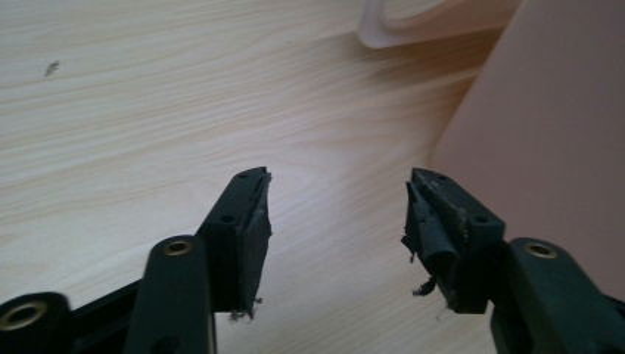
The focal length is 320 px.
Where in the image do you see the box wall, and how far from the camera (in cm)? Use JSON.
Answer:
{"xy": [546, 148], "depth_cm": 11.5}

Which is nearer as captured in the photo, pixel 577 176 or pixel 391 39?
pixel 577 176

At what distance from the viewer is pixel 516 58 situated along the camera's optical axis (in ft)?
0.38

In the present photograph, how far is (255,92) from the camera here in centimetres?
21.4

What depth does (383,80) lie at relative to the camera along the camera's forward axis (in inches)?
9.16

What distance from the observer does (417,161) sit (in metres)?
0.19

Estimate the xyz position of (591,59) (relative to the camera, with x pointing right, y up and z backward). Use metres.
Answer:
(0.083, 0.034, -0.093)

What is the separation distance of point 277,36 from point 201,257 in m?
0.23

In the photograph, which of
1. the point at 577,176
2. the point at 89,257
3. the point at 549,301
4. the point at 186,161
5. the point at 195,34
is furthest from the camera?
the point at 195,34

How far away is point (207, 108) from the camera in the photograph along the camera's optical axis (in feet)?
0.66

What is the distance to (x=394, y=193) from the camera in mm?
178

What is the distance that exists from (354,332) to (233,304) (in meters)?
0.08

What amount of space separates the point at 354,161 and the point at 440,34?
0.13 meters

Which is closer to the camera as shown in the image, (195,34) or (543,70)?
(543,70)

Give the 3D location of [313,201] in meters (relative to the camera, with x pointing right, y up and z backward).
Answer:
(0.001, -0.013, -0.171)

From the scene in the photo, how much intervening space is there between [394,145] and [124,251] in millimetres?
157

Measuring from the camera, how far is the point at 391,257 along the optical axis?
15.7 cm

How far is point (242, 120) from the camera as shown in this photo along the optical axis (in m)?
0.20
